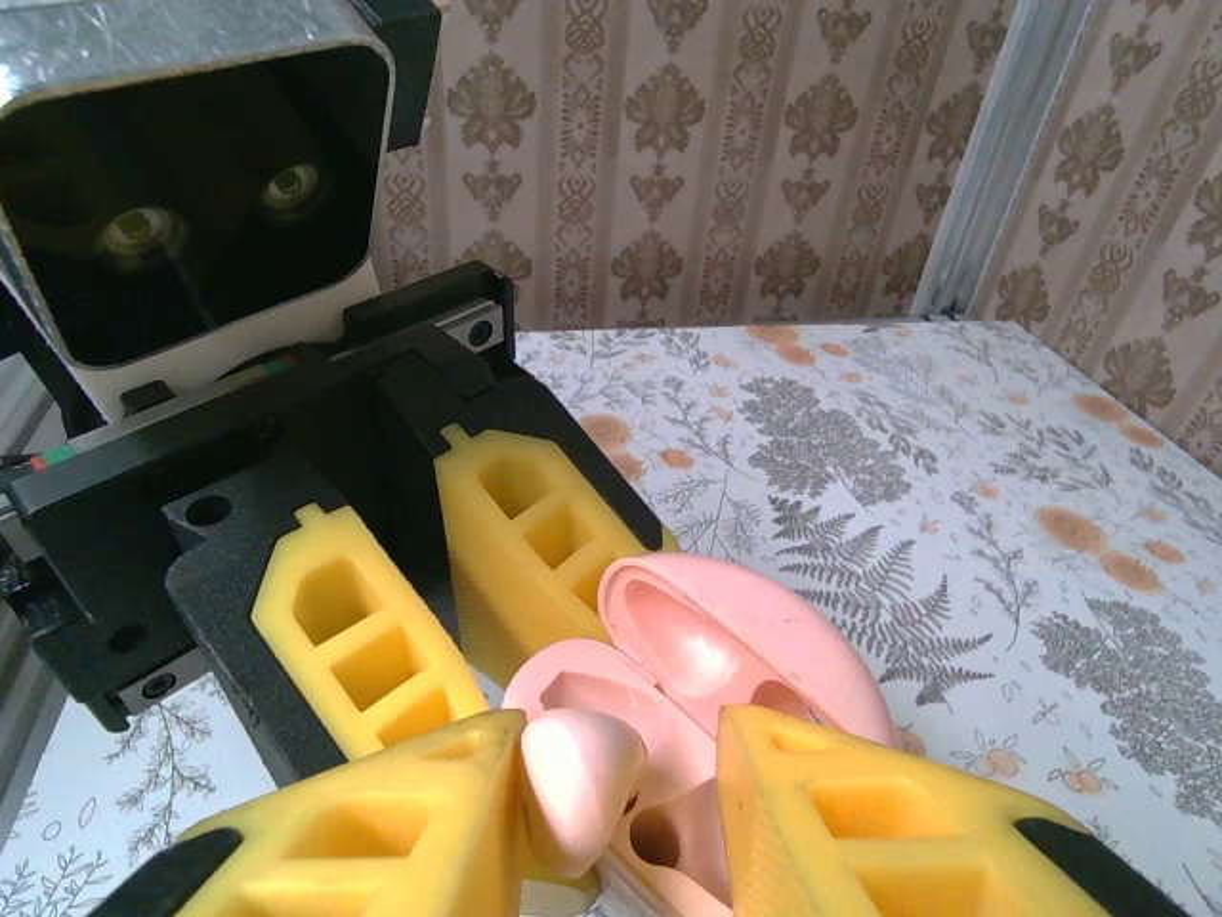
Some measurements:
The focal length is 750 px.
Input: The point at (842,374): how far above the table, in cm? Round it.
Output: 0 centimeters
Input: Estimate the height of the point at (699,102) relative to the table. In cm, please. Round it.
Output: 16 centimeters
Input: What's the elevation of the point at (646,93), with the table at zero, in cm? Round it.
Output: 17 centimeters
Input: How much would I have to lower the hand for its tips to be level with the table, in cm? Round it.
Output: 21 centimeters
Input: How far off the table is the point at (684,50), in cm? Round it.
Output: 20 centimeters
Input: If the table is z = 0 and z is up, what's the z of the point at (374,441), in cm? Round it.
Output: 21 centimeters
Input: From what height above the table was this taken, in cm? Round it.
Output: 29 centimeters
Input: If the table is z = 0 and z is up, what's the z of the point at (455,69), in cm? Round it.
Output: 18 centimeters
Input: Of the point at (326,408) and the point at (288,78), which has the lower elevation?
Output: the point at (326,408)
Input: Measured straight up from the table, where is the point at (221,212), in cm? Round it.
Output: 26 centimeters
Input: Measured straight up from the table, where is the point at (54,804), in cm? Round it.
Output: 0 centimeters
